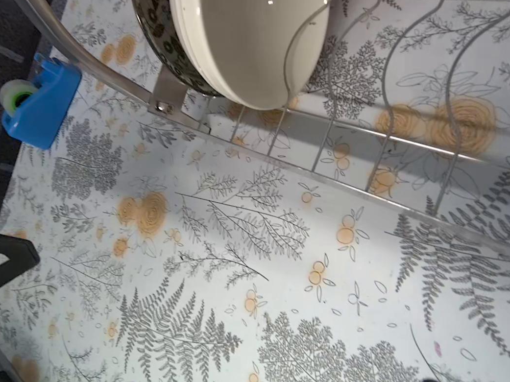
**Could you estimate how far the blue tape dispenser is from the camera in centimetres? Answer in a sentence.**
It's about 45.1 cm away.

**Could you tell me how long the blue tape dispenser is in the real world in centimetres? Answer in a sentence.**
It measures roughly 11.5 cm.

